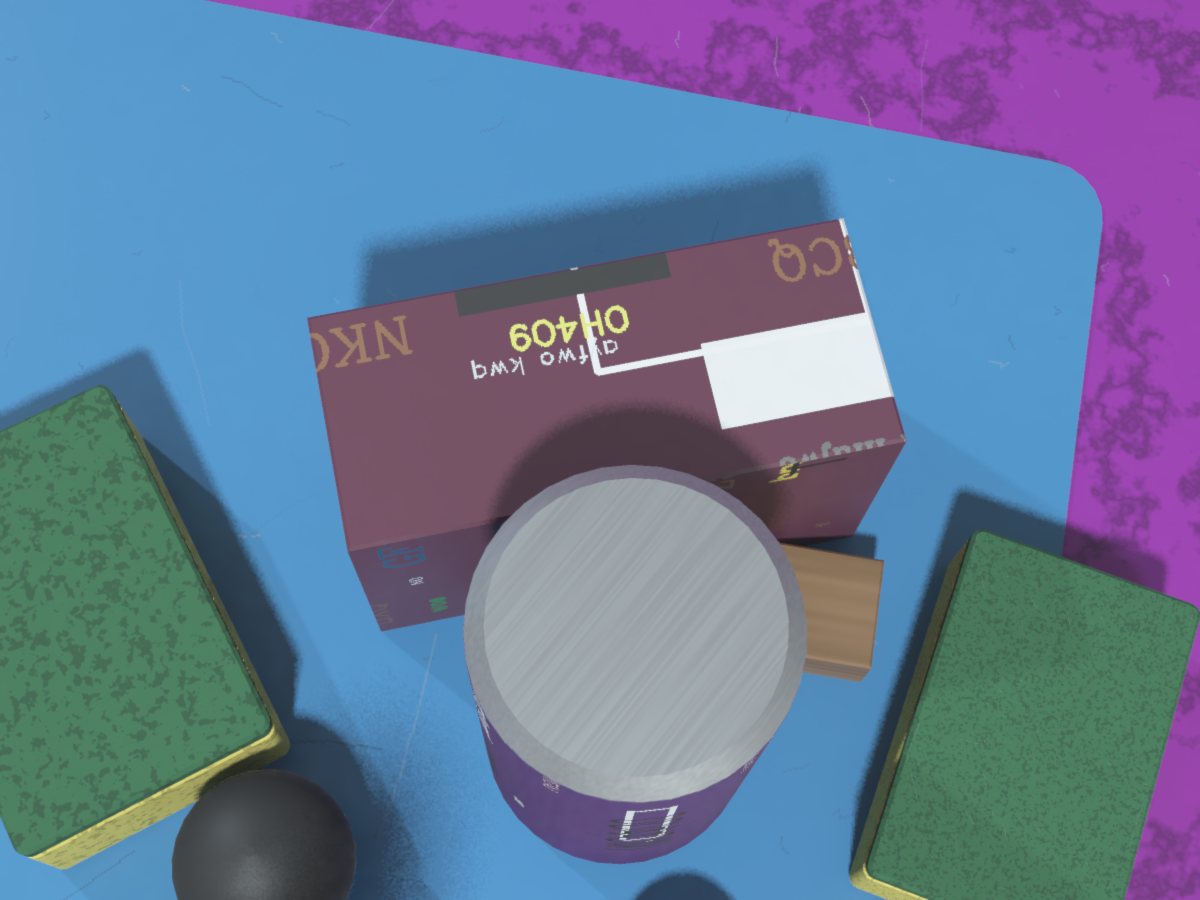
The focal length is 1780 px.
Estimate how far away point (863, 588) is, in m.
0.45
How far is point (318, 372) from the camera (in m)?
0.40
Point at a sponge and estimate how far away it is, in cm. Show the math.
Pixel: (1027, 733)
Edge pixels: (904, 704), (1154, 784)
Span in the image = √((1154 - 904)² + (784 - 704)²) = 262 px
True span ≈ 6.1 cm
Distance = focal length · true span / span in the image = 1780 · 6.1 / 262 = 41.4 cm
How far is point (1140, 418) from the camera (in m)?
0.48
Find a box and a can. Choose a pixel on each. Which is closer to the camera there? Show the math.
Box: pixel (602, 387), depth ≈ 39.8 cm
Can: pixel (630, 658), depth ≈ 33.5 cm
Comparison: 33.5 < 39.8
Closer: can
